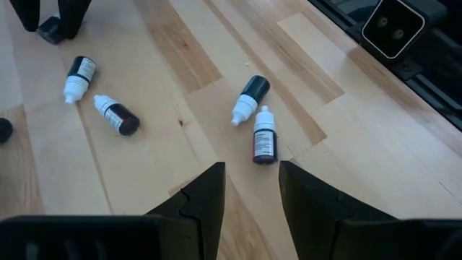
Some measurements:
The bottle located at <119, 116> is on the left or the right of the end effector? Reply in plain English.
It's left for the bottle located at <119, 116>.
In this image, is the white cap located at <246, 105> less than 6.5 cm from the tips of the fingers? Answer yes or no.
No
